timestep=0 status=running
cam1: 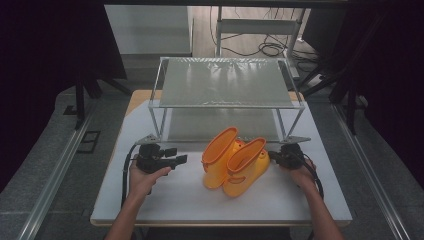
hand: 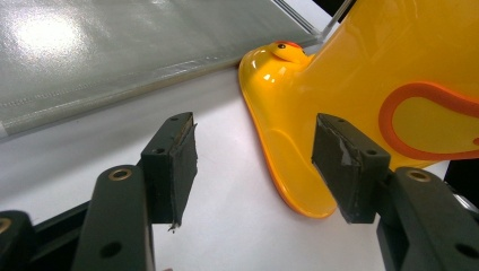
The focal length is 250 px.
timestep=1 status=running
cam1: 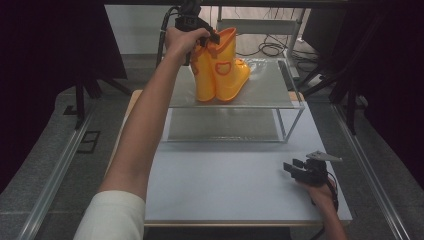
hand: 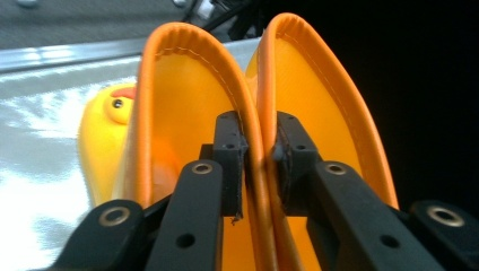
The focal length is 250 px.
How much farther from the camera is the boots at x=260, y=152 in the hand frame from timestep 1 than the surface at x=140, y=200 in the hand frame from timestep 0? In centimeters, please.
3.2cm
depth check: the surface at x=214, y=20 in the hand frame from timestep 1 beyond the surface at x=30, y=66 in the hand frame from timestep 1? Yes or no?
yes
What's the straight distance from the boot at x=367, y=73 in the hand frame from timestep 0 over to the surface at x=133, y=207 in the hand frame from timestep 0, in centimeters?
17.9cm
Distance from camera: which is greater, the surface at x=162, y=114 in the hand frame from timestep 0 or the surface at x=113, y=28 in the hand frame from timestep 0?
the surface at x=113, y=28 in the hand frame from timestep 0
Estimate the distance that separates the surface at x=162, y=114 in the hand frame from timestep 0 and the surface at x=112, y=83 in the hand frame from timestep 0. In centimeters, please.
5.2cm
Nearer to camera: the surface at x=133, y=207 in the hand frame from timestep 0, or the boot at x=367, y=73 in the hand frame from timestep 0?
the surface at x=133, y=207 in the hand frame from timestep 0
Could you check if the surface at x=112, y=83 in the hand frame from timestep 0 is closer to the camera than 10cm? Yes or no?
no
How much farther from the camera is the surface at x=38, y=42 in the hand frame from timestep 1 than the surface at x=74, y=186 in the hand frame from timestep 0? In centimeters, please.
87.9cm
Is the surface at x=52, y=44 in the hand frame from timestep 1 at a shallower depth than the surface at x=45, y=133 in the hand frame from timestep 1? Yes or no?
no
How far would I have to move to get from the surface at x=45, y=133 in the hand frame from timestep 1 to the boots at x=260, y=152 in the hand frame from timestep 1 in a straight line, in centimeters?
21.6cm
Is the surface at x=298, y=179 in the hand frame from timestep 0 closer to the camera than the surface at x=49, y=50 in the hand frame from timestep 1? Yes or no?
yes
